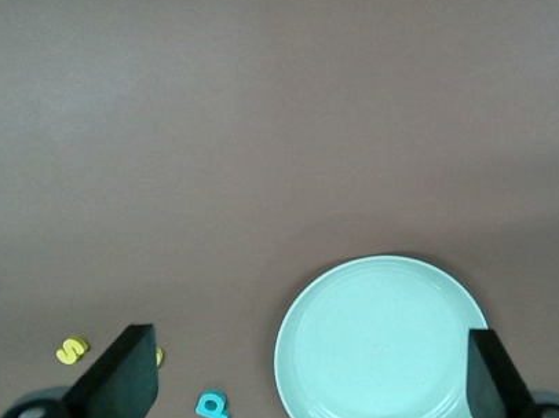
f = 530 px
To reach the blue plate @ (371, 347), the hand has to go right.
Judging by the wrist camera, the tool tip reaches alignment with the blue plate by moving down.
The distance from the camera to the blue plate is 50.0 cm.
